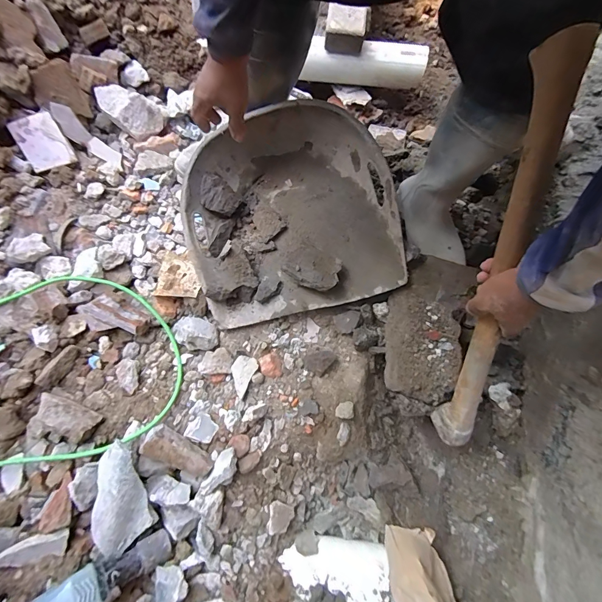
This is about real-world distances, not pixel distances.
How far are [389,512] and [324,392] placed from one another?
23.4 cm

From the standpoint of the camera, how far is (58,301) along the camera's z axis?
637 mm

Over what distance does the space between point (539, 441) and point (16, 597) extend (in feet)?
2.684

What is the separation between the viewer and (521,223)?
390mm

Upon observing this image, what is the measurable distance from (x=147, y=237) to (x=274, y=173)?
1.019 ft

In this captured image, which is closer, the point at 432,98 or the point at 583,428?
the point at 583,428

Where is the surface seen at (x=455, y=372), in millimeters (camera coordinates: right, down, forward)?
(266, 121, 638)

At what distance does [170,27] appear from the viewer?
3.082 ft

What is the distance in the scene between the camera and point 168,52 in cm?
93.2

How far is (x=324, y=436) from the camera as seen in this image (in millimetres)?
648

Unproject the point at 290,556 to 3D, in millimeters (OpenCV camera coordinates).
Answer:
(-18, 417, 636)

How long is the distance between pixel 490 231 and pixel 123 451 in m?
0.816

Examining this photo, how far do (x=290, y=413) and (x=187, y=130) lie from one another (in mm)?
719

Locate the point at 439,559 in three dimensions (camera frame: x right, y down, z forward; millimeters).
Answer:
(228, 420, 637)

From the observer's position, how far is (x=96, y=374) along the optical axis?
0.645 m

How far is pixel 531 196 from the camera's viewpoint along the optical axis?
14.62 inches

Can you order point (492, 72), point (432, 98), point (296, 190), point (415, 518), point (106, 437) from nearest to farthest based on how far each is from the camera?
point (492, 72)
point (106, 437)
point (415, 518)
point (296, 190)
point (432, 98)

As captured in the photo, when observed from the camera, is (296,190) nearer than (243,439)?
No

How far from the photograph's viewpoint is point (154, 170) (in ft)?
2.633

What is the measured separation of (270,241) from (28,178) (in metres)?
0.519

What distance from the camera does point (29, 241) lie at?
677 mm

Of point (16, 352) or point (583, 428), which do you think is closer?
point (583, 428)

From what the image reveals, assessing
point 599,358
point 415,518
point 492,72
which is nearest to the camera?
point 492,72
